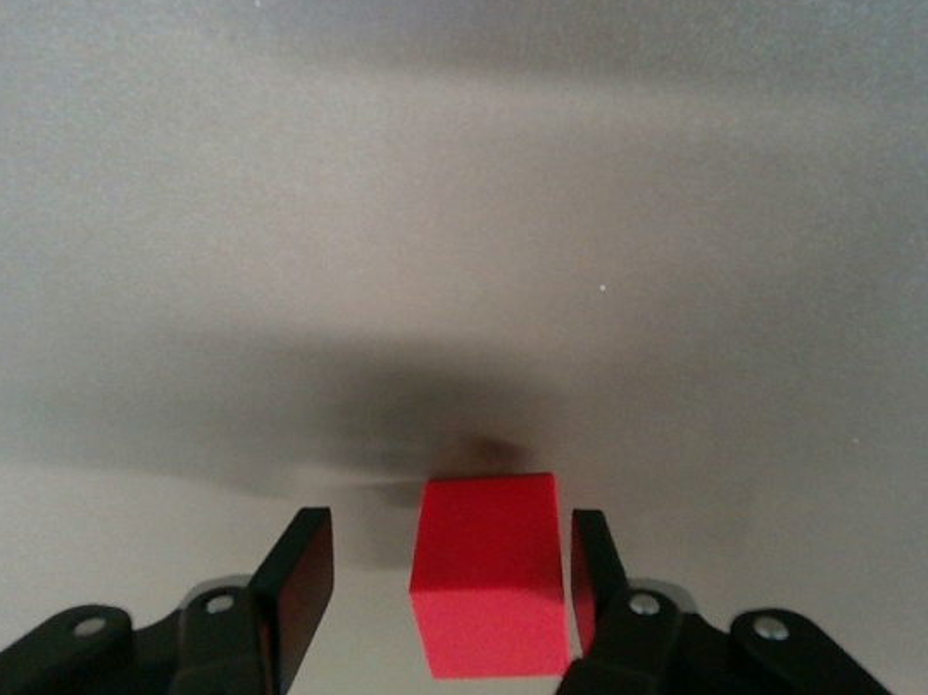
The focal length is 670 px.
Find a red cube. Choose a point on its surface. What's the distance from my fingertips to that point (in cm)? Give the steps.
Where the fingertips would meet: at (449, 570), depth ~ 16.4 cm
Red cube: at (487, 578), depth ~ 14.2 cm
Ahead = object depth - fingertip depth = 14.2 - 16.4 = -2.2 cm
Right of the fingertips ~ 0.9 cm
Down from the fingertips ~ -0.7 cm
Total distance = sqrt(ahead**2 + right**2 + down**2) = sqrt((-2.2)**2 + 0.9**2 + (-0.7)**2) = 2.5 cm
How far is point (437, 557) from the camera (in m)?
0.147
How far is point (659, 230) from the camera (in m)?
0.127
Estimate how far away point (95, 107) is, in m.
0.119
